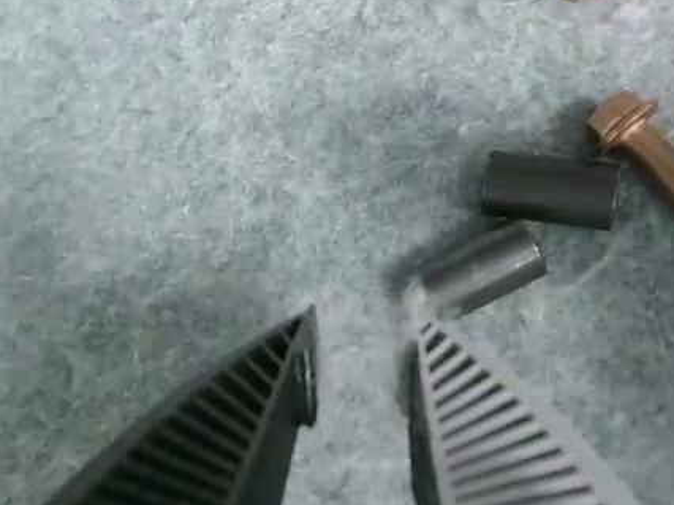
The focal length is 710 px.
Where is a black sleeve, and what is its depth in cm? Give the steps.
Position in the image: (481, 271)
Edges: (430, 297), (536, 244)
Size in the image = sqrt((536 - 430)^2 + (297 - 244)^2) = 119 px
Real size: about 3.0 cm
Distance from the camera = focal length * real size / size in the image = 710 * 3.0 / 119 = 17.9 cm
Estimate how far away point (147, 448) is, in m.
0.095
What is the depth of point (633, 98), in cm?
18.7
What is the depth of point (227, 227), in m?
0.217
